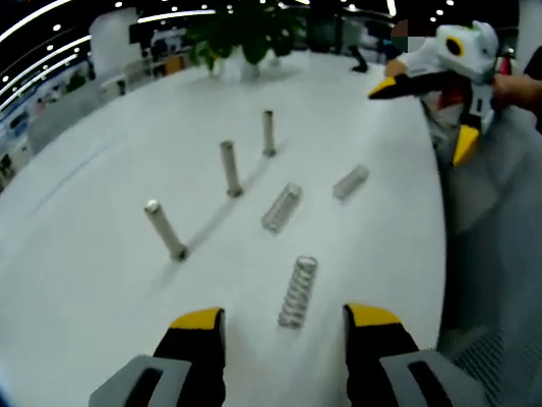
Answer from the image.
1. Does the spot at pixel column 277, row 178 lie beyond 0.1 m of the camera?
yes
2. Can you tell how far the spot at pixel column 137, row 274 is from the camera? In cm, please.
15.3 cm
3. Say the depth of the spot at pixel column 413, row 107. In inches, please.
18.2 in
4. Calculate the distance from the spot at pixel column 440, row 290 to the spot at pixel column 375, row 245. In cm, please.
7.4 cm
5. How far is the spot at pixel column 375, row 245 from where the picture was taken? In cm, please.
16.7 cm
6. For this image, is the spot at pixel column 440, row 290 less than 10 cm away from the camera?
no
